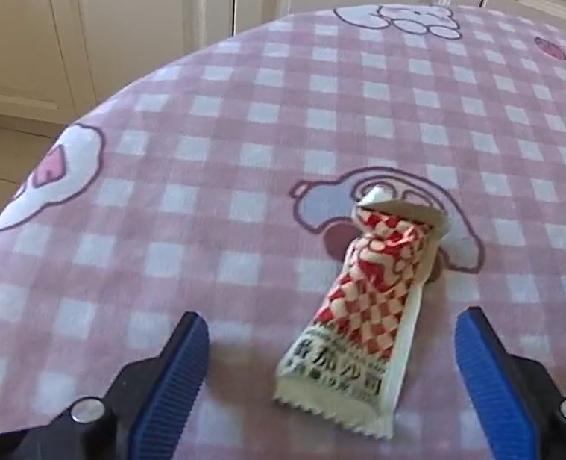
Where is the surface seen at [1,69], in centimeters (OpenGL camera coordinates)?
(-73.5, 39.1, -96.8)

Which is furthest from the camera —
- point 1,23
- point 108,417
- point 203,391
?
point 1,23

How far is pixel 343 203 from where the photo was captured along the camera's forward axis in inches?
6.48

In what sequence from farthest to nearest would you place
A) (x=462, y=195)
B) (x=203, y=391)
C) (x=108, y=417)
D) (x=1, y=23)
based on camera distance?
(x=1, y=23), (x=462, y=195), (x=203, y=391), (x=108, y=417)

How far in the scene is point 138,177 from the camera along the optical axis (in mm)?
165

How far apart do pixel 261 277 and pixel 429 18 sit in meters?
0.21

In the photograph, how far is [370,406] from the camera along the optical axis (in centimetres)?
12.2

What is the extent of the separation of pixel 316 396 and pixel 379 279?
1.59 inches

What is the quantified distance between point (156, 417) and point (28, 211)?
0.10 metres

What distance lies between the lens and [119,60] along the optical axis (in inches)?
35.03

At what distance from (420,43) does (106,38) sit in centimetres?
81.5

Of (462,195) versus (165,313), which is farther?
(462,195)

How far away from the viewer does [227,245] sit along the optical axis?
0.15 m

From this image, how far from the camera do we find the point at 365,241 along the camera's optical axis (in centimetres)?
14.3

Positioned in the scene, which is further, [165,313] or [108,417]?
[165,313]

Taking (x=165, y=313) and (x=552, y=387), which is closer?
(x=552, y=387)

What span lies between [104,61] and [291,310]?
3.073ft

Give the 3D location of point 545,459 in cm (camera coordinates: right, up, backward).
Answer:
(4.5, -4.2, -6.5)

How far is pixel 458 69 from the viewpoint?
0.727 ft

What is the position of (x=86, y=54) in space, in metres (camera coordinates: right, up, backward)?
(-0.440, 0.373, -0.889)

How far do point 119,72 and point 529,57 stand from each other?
34.59 inches

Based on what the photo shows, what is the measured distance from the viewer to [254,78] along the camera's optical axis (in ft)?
0.67

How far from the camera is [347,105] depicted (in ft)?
0.65
